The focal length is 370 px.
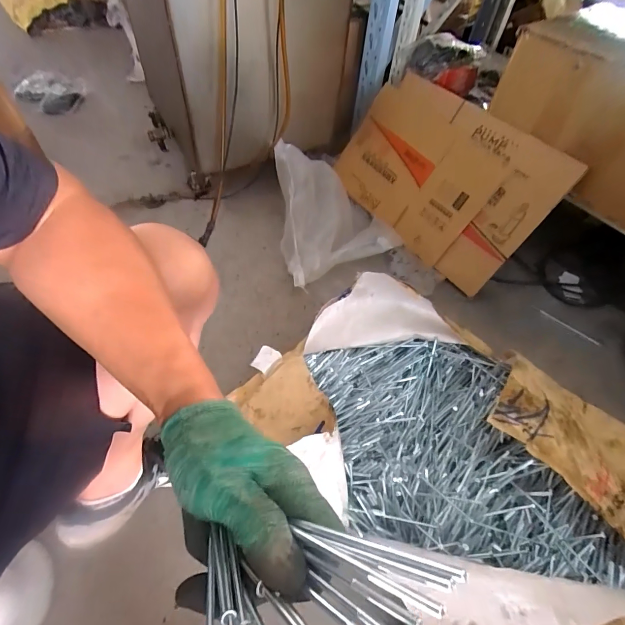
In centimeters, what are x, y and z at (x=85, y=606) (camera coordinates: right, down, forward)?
(-36.5, 47.2, 59.7)

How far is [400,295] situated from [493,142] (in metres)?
0.51

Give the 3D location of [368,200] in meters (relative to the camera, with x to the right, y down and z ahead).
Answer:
(0.182, -0.362, 1.201)

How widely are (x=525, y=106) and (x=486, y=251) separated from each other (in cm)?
33.3

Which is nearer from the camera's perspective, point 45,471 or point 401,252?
point 45,471

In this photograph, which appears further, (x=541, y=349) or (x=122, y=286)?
(x=541, y=349)

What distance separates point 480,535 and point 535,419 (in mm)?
202

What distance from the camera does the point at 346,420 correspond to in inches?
27.00

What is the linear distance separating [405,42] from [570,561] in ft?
4.43

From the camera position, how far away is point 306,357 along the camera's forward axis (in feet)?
2.54

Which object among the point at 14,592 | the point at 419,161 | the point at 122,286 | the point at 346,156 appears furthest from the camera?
the point at 346,156

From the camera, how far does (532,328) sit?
96.5 centimetres

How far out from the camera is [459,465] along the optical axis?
645 millimetres

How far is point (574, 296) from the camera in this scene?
41.24 inches

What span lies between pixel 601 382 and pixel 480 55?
0.98 metres

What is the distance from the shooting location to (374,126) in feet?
3.54

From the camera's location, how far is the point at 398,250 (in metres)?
1.03

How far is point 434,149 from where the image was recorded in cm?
105.3

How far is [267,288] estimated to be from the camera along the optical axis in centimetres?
102.4

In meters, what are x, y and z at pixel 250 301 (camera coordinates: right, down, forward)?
(-0.172, -0.029, 1.027)

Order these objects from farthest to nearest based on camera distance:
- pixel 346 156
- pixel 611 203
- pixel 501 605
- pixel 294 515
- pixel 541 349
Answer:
pixel 346 156
pixel 541 349
pixel 611 203
pixel 501 605
pixel 294 515

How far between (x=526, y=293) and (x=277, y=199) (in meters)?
0.88

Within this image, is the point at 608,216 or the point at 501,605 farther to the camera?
the point at 608,216
